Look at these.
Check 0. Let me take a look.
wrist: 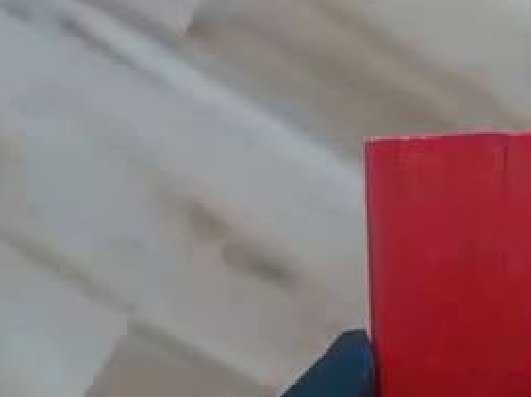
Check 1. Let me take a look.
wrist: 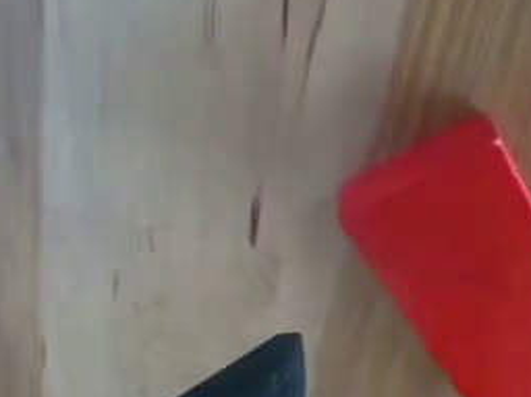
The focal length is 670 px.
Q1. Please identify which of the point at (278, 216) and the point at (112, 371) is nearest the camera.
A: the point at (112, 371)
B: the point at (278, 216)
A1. B: the point at (278, 216)

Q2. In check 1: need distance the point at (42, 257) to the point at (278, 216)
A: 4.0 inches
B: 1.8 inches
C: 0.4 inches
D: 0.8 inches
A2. B: 1.8 inches

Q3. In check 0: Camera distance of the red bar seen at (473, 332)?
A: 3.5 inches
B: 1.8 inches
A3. A: 3.5 inches

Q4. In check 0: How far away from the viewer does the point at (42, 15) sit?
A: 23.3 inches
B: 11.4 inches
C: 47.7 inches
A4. B: 11.4 inches

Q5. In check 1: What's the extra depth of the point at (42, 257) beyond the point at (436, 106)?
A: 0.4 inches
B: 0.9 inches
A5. B: 0.9 inches

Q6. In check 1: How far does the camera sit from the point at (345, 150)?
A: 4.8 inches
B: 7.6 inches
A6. A: 4.8 inches

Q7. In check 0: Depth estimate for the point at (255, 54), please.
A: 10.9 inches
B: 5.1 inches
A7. A: 10.9 inches

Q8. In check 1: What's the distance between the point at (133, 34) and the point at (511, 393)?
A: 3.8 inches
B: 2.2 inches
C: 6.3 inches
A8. A: 3.8 inches

